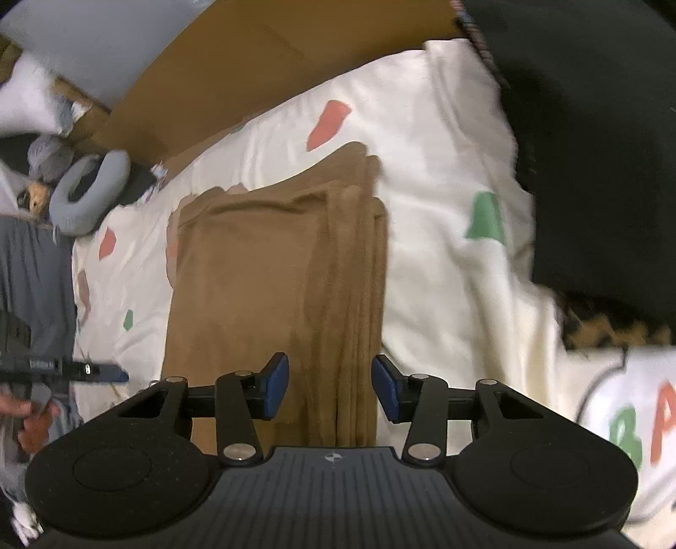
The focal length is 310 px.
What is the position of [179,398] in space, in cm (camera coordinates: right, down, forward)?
(-4.4, 3.1, 7.6)

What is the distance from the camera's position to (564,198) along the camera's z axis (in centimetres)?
12.6

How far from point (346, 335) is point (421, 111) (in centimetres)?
22.6

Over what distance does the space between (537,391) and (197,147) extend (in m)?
0.740

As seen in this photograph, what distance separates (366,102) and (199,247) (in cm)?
25.3

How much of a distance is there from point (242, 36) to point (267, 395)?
1.611 feet

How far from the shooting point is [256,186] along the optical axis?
376 millimetres

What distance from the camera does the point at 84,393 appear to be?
1.779 feet

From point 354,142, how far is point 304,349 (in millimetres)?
192

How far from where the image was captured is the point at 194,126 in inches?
22.63

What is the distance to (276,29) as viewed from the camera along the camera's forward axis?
0.319 m

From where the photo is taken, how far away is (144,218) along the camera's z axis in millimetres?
568

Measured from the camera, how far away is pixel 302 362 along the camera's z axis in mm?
226

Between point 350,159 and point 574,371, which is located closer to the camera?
point 574,371

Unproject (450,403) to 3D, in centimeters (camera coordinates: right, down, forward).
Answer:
(3.4, 3.5, 8.7)

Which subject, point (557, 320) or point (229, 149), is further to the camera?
point (229, 149)

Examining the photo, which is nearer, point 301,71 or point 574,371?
point 574,371

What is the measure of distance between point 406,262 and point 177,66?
1.770ft

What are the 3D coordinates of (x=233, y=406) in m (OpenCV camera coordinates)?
(-0.027, 0.031, 0.075)

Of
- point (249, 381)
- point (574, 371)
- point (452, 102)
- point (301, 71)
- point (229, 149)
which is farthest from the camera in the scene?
point (229, 149)

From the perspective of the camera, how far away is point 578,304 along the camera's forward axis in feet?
0.457

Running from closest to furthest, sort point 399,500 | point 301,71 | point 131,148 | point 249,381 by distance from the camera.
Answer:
point 399,500
point 249,381
point 301,71
point 131,148

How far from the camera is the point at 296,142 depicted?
36.4cm
